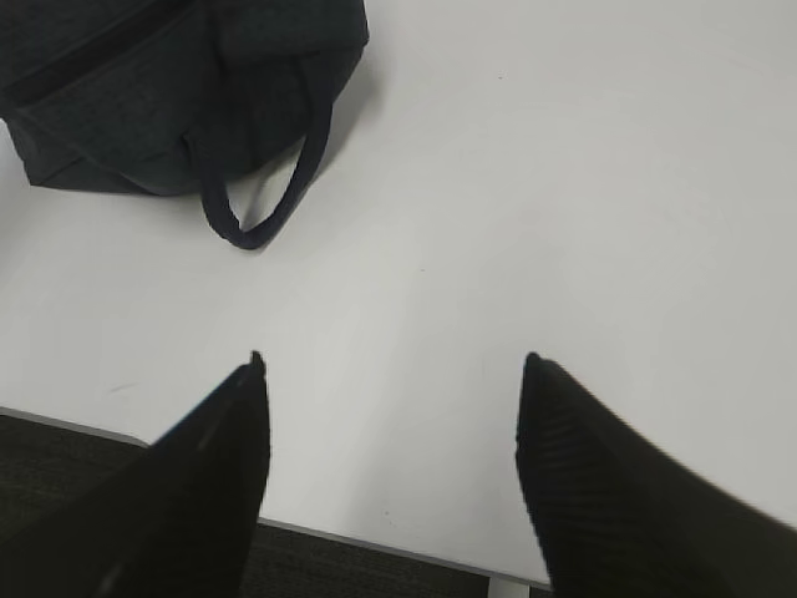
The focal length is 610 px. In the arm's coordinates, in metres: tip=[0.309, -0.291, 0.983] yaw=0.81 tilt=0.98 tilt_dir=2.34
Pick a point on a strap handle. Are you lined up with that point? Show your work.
Strap handle: pixel (314, 67)
Where the gripper would land if lowered straight down: (359, 559)
Error right in the image: about -0.036 m
Error up in the image: about 0.275 m
Image right, in the arm's axes = (cos(yaw), sin(yaw)) = (cos(0.81), sin(0.81)) = (0.689, 0.724)
Image up, in the arm's axes = (-sin(yaw), cos(yaw)) = (-0.724, 0.689)
Move = error right * image right + error up * image up = -0.036 * (0.689, 0.724) + 0.275 * (-0.724, 0.689) = (-0.224, 0.163) m
New position = tip + move = (0.309, -0.291) + (-0.224, 0.163) = (0.085, -0.128) m
Length of the move = sqrt((-0.224)^2 + 0.163^2) = 0.277 m
Lined up (within 0.02 m)? 0.277 >= 0.02, so no
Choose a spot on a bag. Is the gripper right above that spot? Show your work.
Bag: pixel (131, 96)
Where the gripper would land if lowered straight down: (359, 559)
Error right in the image: about -0.124 m
Error up in the image: about 0.205 m
Image right, in the arm's axes = (cos(yaw), sin(yaw)) = (cos(0.81), sin(0.81)) = (0.689, 0.724)
Image up, in the arm's axes = (-sin(yaw), cos(yaw)) = (-0.724, 0.689)
Move = error right * image right + error up * image up = -0.124 * (0.689, 0.724) + 0.205 * (-0.724, 0.689) = (-0.234, 0.051) m
New position = tip + move = (0.309, -0.291) + (-0.234, 0.051) = (0.075, -0.240) m
Length of the move = sqrt((-0.234)^2 + 0.051^2) = 0.239 m
Lined up (within 0.02 m)? 0.239 >= 0.02, so no
